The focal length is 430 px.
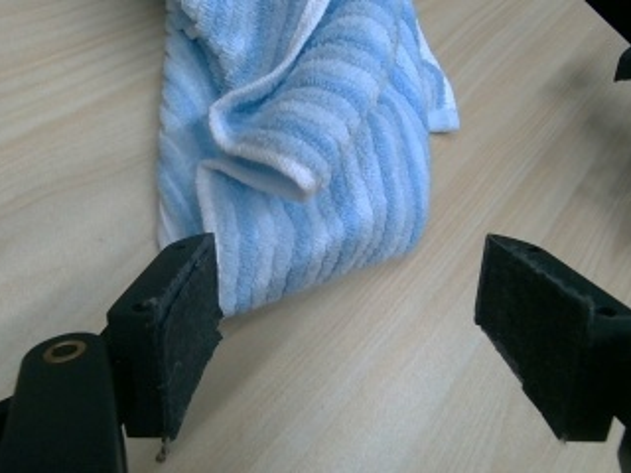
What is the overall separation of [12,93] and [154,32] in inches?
2.58

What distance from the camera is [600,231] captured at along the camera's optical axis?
248 millimetres

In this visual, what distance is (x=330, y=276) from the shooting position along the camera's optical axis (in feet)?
0.567

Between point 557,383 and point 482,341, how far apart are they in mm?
121

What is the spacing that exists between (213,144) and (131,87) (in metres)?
0.051

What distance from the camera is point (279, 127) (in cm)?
13.3

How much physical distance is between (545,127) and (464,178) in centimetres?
8.7

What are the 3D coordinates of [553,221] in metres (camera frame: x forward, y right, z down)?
(0.238, 0.132, -0.008)

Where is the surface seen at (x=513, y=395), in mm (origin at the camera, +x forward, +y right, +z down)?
(186, 86, 69)

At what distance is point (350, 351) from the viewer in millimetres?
167

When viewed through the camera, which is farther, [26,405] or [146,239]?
[146,239]

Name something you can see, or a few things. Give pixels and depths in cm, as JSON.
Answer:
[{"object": "towel", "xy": [328, 127], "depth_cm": 13.2}]

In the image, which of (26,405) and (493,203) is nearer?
(26,405)

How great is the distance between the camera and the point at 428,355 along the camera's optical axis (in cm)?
17.9

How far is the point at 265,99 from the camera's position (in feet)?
0.477

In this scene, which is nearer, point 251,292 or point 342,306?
point 251,292

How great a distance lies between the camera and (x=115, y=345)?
6.8 cm

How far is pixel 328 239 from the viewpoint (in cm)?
15.1
